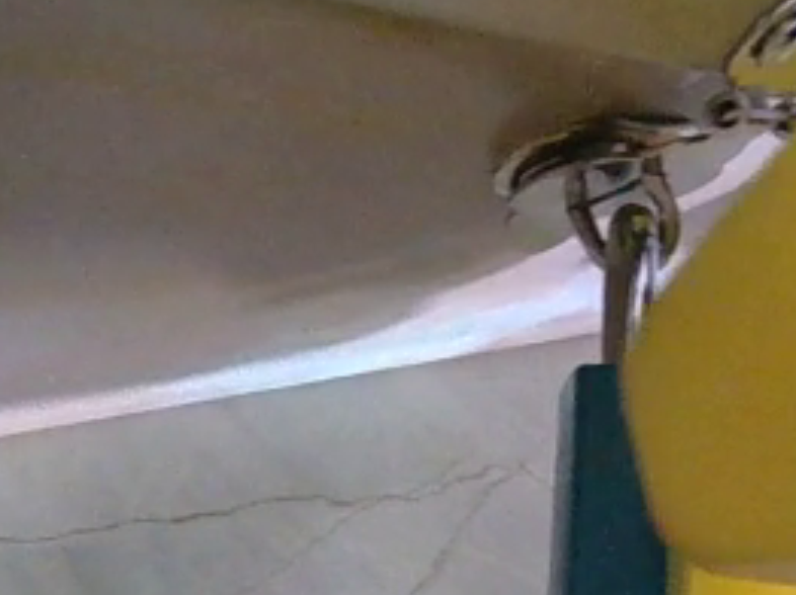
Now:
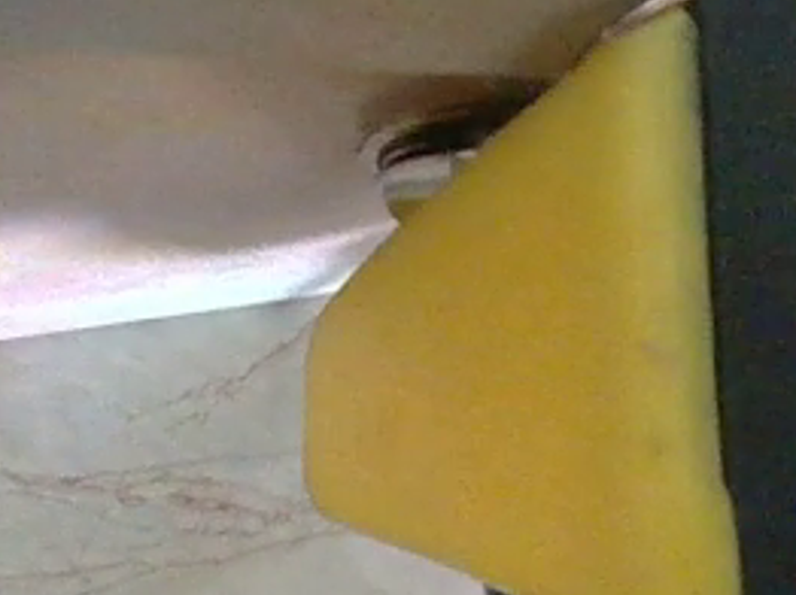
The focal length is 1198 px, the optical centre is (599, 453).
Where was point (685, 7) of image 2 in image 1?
moved
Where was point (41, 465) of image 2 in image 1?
out of view
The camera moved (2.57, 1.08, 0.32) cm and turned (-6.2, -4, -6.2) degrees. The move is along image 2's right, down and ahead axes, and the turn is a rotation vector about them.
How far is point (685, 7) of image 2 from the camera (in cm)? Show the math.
In image 1: it moved, so can't triangulate
Depth ~ 6.8 cm
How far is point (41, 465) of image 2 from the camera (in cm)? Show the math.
In image 1: out of view, so can't triangulate
Depth ~ 11.8 cm
